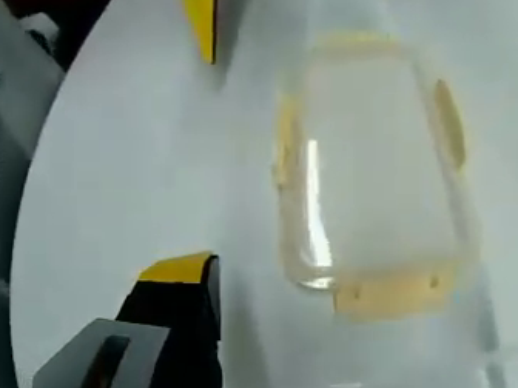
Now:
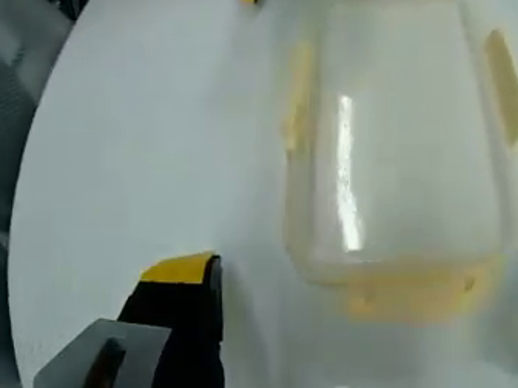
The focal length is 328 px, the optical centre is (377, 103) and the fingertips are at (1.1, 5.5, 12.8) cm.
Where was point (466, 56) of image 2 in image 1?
[418, 103]
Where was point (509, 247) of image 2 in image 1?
[466, 249]
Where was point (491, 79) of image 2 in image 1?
[438, 120]
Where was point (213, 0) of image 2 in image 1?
[176, 57]
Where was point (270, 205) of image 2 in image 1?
[257, 231]
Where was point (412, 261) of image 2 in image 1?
[386, 265]
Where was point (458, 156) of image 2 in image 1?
[415, 181]
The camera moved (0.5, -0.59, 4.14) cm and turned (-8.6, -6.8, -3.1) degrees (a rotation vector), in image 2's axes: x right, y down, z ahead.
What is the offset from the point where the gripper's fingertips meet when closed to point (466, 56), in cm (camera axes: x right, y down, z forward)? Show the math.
Same point in image 1: (418, 103)
Lens distortion: small
Corrected for the turn = (418, 103) rotated by (8.6, 6.8, 3.1) degrees = (460, 56)
Disparity in x = 460 - 466 = -6 px, too small to triangulate
Depth ≈ 19.2 cm
Right of the camera ≈ 5.4 cm
Down from the camera ≈ -2.9 cm
From the fingertips = (right, down, depth) - fingertips = (5.4, -2.9, 19.2) - (1.1, 5.5, 12.8) = (4.3, -8.4, 6.4) cm
Would closing now pinch that exact spot? no
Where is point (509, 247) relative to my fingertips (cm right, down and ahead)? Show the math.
Same point in image 1: (466, 249)
Lens distortion: noticeable, but triangulation still works here
Corrected for the turn = (466, 249) rotated by (8.6, 6.8, 3.1) degrees = (496, 203)
Disparity in y = 203 - 247 = -44 px
Pixels from centre = 203 - 103 = 100 px
Depth = (focal length * move down - pixels from centre * move ahead) / disparity = (328 * (-0.59) - 100 * 4.14) / (-44) = (-193.52 - 414) / (-44) = -607.52 / (-44) = 13.8 cm
Right of the camera ≈ 6.4 cm
Down from the camera ≈ 7.0 cm
From the fingertips = (right, down, depth) - fingertips = (6.4, 7.0, 13.8) - (1.1, 5.5, 12.8) = (5.3, 1.5, 1.0) cm
Would closing now pinch that exact spot? no
